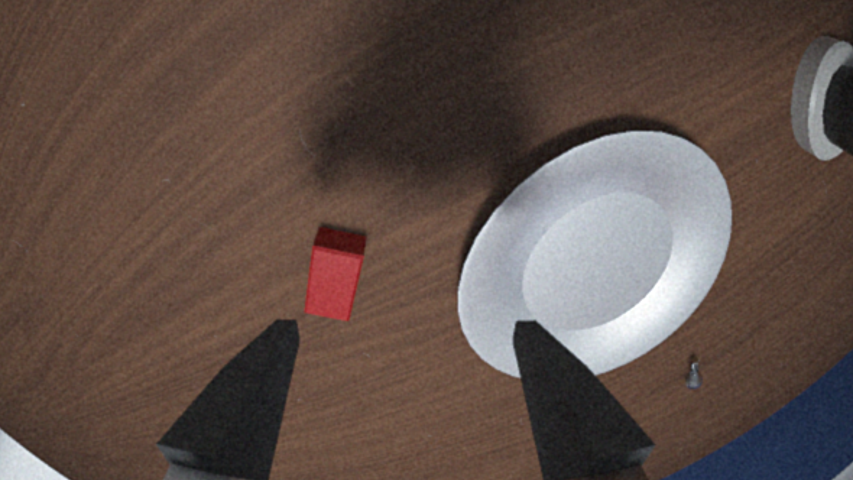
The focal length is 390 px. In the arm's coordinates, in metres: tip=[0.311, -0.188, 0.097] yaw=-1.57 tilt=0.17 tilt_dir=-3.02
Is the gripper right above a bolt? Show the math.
Bolt: at (694, 378)
Where the gripper would land: (403, 205)
Offset right in the image ≈ 0.285 m
Offset up in the image ≈ -0.178 m
Image right, in the arm's axes = (cos(yaw), sin(yaw)) = (cos(-1.57), sin(-1.57)) = (0.001, -1.000)
Image up, in the arm's axes = (-sin(yaw), cos(yaw)) = (1.000, 0.001)
Move = offset right * image right + offset up * image up = 0.285 * (0.001, -1.000) + (-0.178) * (1.000, 0.001) = (-0.178, -0.285) m
Goal = tip + move = (0.311, -0.188) + (-0.178, -0.285) = (0.133, -0.473) m
Distance to move = sqrt((-0.178)^2 + (-0.285)^2) = 0.336 m
Lined up (within 0.02 m)? 0.336 >= 0.02, so no
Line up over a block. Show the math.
Block: at (334, 273)
Where the gripper would land: (403, 205)
Offset right in the image ≈ -0.035 m
Offset up in the image ≈ -0.029 m
Image right, in the arm's axes = (cos(yaw), sin(yaw)) = (cos(-1.57), sin(-1.57)) = (0.001, -1.000)
Image up, in the arm's axes = (-sin(yaw), cos(yaw)) = (1.000, 0.001)
Move = offset right * image right + offset up * image up = -0.035 * (0.001, -1.000) + (-0.029) * (1.000, 0.001) = (-0.029, 0.035) m
Goal = tip + move = (0.311, -0.188) + (-0.029, 0.035) = (0.282, -0.153) m
Distance to move = sqrt((-0.029)^2 + 0.035^2) = 0.045 m
Lined up before moving (within 0.02 m)? 0.045 >= 0.02, so no
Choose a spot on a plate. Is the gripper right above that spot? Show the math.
Plate: at (599, 250)
Where the gripper would land: (403, 205)
Offset right in the image ≈ 0.117 m
Offset up in the image ≈ -0.027 m
Image right, in the arm's axes = (cos(yaw), sin(yaw)) = (cos(-1.57), sin(-1.57)) = (0.001, -1.000)
Image up, in the arm's axes = (-sin(yaw), cos(yaw)) = (1.000, 0.001)
Move = offset right * image right + offset up * image up = 0.117 * (0.001, -1.000) + (-0.027) * (1.000, 0.001) = (-0.027, -0.117) m
Goal = tip + move = (0.311, -0.188) + (-0.027, -0.117) = (0.284, -0.305) m
Distance to move = sqrt((-0.027)^2 + (-0.117)^2) = 0.120 m
Lined up (within 0.02 m)? 0.120 >= 0.02, so no
